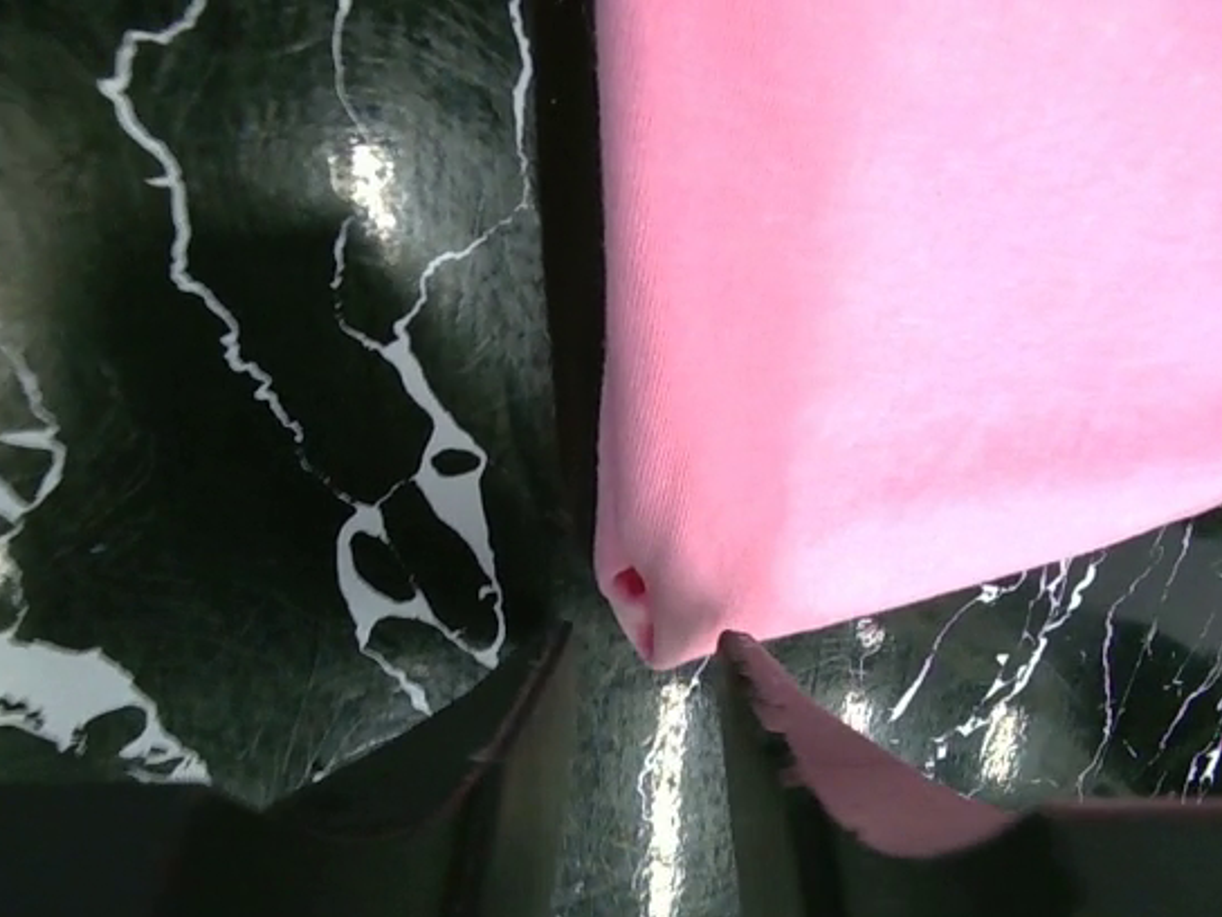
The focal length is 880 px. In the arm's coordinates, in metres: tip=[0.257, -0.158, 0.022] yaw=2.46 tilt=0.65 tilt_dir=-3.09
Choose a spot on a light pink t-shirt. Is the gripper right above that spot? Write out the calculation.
Light pink t-shirt: at (991, 282)
Going straight down, the gripper lands at: (646, 656)
Error right in the image ≈ 0.064 m
Error up in the image ≈ 0.058 m
Image right, in the arm's axes = (cos(yaw), sin(yaw)) = (cos(2.46), sin(2.46)) = (-0.777, 0.630)
Image up, in the arm's axes = (-sin(yaw), cos(yaw)) = (-0.630, -0.777)
Move = error right × image right + error up × image up = 0.064 × (-0.777, 0.630) + 0.058 × (-0.630, -0.777) = (-0.086, -0.005) m
Goal = tip + move = (0.257, -0.158) + (-0.086, -0.005) = (0.171, -0.163) m
Length of the move = √((-0.086)² + (-0.005)²) = 0.086 m
Lined up (within 0.02 m)? 0.086 ≥ 0.02, so no
